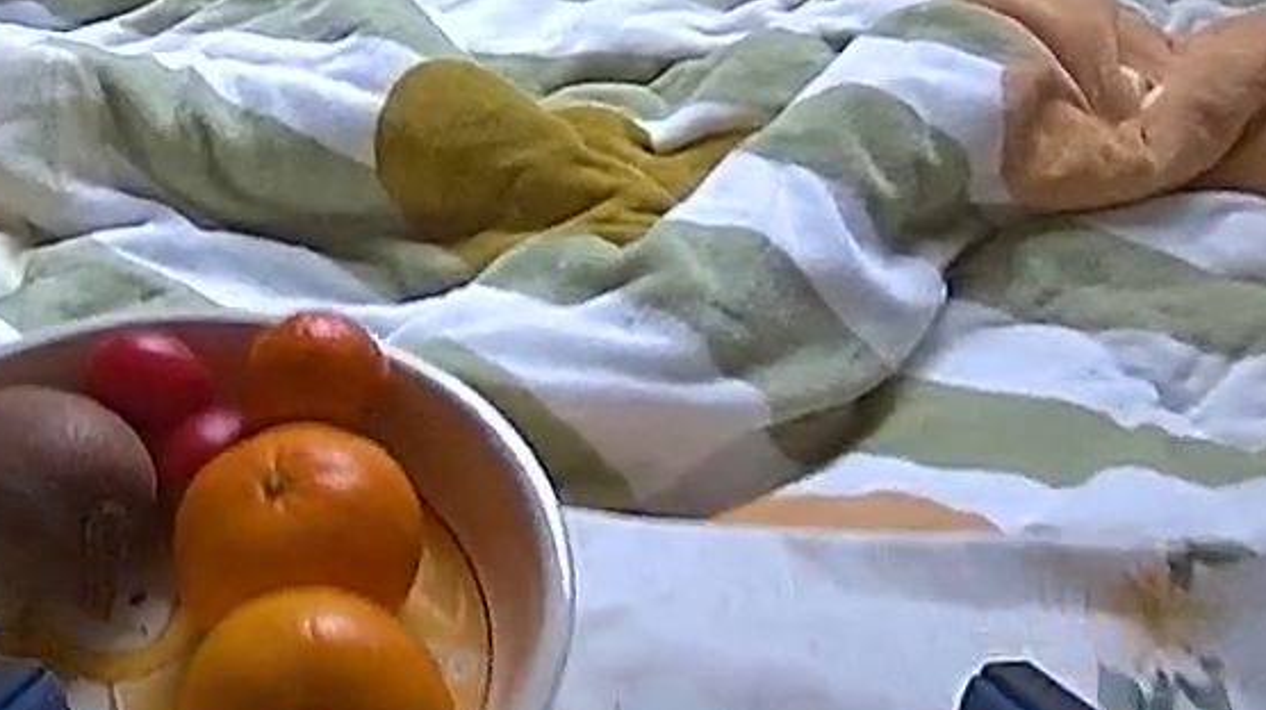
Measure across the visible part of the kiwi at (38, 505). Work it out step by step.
True span ≈ 4.8 cm
Edge pixels: (0, 577), (94, 402)
Span in pixels = √((94 − 0)² + (577 − 402)²) = 199 px
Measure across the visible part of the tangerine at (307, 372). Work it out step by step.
True span ≈ 3.8 cm
Edge pixels: (237, 374), (392, 370)
Span in pixels = √((392 − 237)² + (374 − 370)²) = 155 px
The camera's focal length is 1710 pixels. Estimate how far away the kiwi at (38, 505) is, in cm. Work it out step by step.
Depth = focal length × true span / span in pixels = 1710 × 4.8 / 199 = 41.2 cm
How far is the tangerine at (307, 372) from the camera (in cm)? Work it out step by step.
Depth = focal length × true span / span in pixels = 1710 × 3.8 / 155 = 41.9 cm
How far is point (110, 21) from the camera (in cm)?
97.3
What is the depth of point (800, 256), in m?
0.728
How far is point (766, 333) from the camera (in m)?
0.695
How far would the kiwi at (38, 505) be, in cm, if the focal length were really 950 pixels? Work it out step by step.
Depth = focal length × true span / span in pixels = 950 × 4.8 / 199 = 22.9 cm
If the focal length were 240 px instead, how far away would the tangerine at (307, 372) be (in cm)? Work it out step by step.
Depth = focal length × true span / span in pixels = 240 × 3.8 / 155 = 5.9 cm
